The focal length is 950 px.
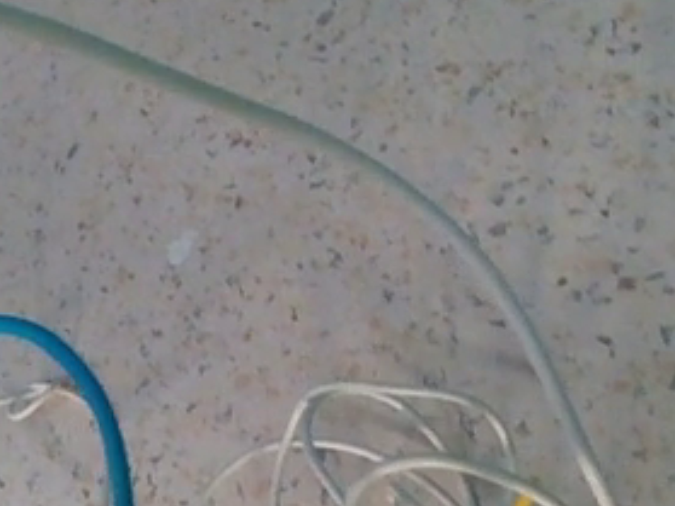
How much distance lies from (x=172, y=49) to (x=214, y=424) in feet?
0.398

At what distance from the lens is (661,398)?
17.0cm

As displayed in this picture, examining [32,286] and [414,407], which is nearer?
[414,407]

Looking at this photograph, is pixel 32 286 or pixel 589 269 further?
pixel 32 286

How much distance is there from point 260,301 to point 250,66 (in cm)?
7.2

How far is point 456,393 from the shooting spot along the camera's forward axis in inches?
7.34

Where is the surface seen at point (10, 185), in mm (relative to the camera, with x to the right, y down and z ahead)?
(-102, -22, 289)

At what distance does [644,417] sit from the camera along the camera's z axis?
6.66 inches

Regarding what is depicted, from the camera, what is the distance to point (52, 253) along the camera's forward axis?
0.265 m

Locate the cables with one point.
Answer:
[390,497]

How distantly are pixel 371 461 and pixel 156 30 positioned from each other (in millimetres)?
159

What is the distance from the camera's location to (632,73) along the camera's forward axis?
20.3 centimetres

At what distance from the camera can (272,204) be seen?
233mm

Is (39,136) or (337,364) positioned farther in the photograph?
(39,136)

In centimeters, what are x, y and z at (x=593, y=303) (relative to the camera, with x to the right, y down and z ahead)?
(4.7, 1.0, 18.3)

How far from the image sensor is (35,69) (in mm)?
311

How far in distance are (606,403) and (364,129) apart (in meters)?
0.090

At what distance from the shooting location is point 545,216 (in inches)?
7.76
